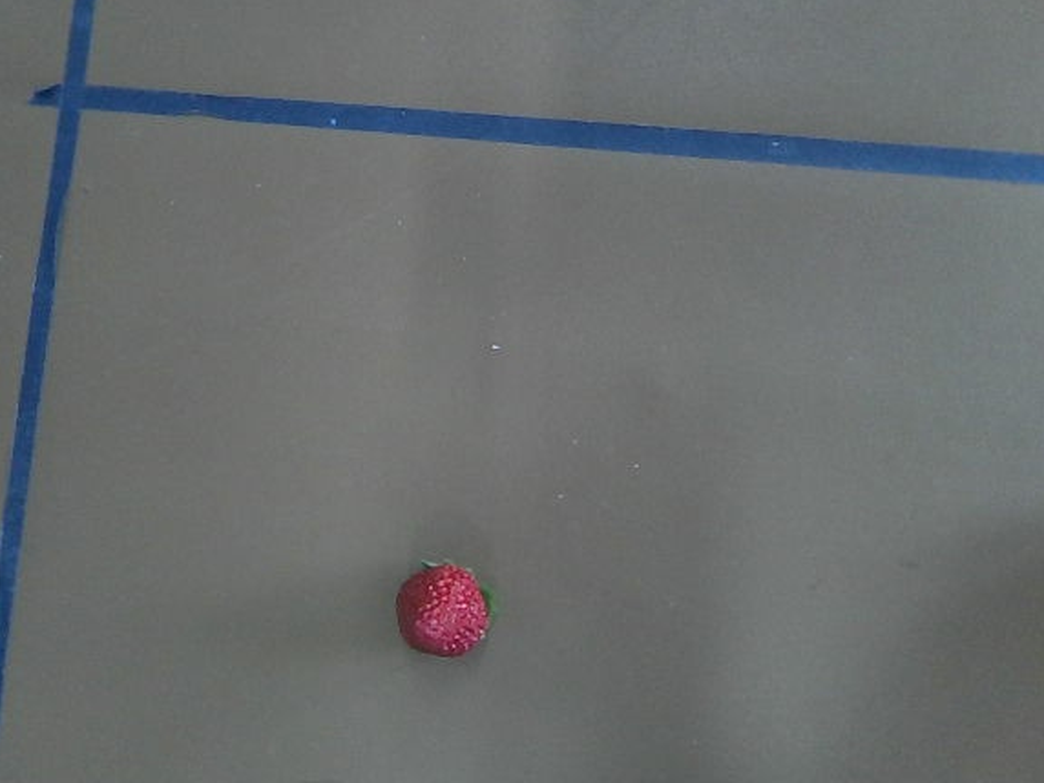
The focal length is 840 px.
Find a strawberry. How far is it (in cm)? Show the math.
Position in the image: (444, 608)
Edges: (396, 609), (491, 609)
Apparent span = 491 - 396 = 95 px
Physical span ≈ 3.3 cm
Depth = focal length * physical span / apparent span = 840 * 3.3 / 95 = 29.2 cm
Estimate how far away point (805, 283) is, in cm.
29.5
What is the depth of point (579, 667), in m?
0.303
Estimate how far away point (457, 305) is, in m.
0.315
